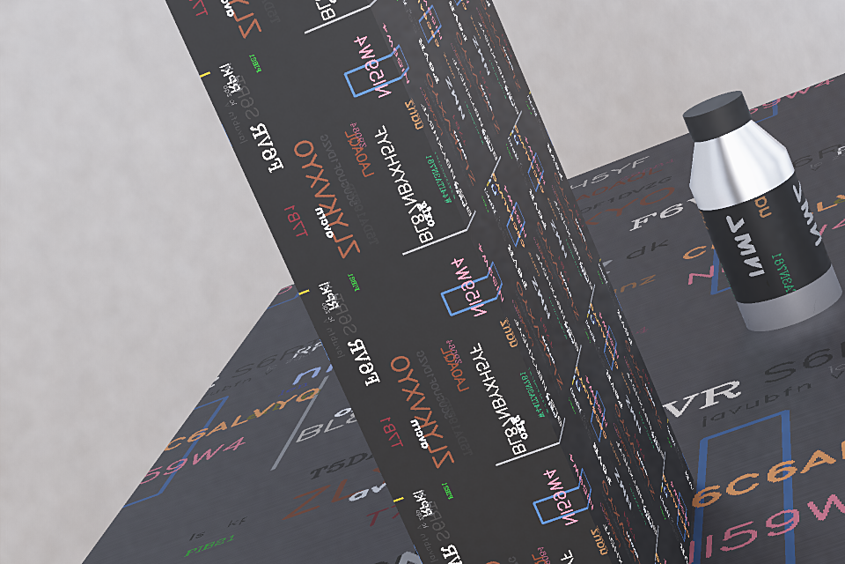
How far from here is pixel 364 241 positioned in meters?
0.634

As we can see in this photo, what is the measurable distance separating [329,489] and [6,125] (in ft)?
8.658

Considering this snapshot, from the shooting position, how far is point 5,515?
3479 mm

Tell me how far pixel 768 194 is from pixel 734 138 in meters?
0.030

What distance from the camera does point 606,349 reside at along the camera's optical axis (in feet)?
2.543

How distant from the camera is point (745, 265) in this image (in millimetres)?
991

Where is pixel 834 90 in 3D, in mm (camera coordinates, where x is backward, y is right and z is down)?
(-1428, 280, -130)

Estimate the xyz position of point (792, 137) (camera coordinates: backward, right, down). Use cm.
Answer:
(-135.1, 23.8, -9.3)

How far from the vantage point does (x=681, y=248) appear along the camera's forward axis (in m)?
1.206

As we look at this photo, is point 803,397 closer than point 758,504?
No

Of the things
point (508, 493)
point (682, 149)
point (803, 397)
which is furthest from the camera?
point (682, 149)

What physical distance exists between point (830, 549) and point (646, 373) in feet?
0.418

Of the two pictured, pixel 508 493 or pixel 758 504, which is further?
pixel 758 504

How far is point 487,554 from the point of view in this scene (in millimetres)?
658

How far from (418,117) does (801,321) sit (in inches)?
16.48

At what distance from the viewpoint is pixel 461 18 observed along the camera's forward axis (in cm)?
73.9

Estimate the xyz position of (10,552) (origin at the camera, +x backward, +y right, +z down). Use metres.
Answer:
(-3.476, -0.682, 0.446)

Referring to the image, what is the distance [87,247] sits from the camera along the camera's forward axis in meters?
3.662

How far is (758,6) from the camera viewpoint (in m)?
5.112

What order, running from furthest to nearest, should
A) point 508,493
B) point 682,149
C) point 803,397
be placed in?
point 682,149, point 803,397, point 508,493

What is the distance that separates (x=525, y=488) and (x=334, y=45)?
0.149 metres

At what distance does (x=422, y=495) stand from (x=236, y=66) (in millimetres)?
145
